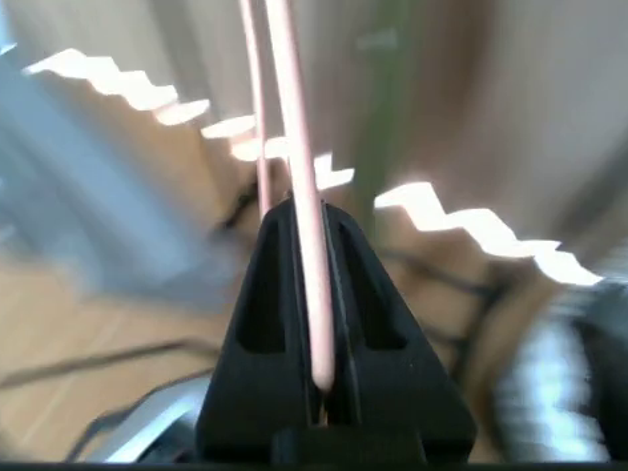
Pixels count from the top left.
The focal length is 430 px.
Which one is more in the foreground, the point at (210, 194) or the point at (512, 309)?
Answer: The closer one is the point at (512, 309).
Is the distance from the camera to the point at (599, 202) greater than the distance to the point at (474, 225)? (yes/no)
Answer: No.
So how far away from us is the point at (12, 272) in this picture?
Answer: About 120.1 cm.
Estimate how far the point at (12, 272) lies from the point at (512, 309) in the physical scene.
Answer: That's roughly 137.3 cm.
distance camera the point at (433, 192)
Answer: Depth: 113.9 cm.
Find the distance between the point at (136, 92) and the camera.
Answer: Looks like 123.1 cm.
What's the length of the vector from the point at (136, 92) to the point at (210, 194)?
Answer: Estimated: 37.7 cm.
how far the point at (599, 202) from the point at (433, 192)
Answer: I get 34.8 cm.
